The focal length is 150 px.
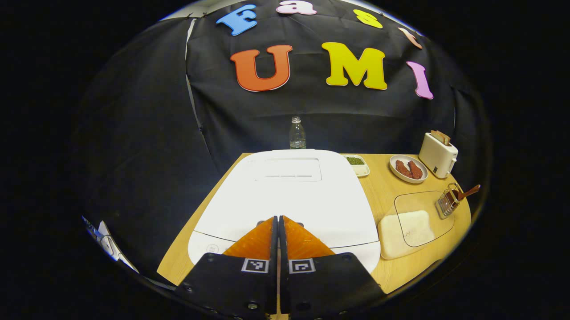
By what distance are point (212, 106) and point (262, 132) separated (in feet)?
1.048

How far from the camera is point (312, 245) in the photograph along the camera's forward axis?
9.1 centimetres

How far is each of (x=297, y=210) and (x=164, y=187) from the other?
0.711 meters

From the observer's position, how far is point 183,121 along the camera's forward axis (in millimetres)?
568

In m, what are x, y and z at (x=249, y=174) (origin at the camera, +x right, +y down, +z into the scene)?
(-0.062, 0.025, 0.248)

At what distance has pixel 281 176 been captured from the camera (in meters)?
0.238

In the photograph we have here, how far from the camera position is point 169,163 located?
54.1 centimetres

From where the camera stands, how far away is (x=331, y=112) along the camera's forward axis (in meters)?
0.610

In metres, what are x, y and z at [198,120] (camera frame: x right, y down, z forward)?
(-0.472, -0.263, 0.651)

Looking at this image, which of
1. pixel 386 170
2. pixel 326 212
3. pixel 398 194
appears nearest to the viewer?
pixel 326 212

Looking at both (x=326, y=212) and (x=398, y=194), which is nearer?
(x=326, y=212)

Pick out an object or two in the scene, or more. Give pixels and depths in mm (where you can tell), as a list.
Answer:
- small divided dish (358, 162): 532 mm
- water bottle (298, 133)
- shallow rice box (408, 226)
- white rice cooker (289, 196): 196 mm

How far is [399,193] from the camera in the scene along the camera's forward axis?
341 millimetres

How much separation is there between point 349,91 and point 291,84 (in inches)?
10.85

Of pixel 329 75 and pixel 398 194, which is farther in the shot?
pixel 329 75

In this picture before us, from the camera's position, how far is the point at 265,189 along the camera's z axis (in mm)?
214

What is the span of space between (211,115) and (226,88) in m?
0.186

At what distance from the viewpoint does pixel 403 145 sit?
0.624 meters
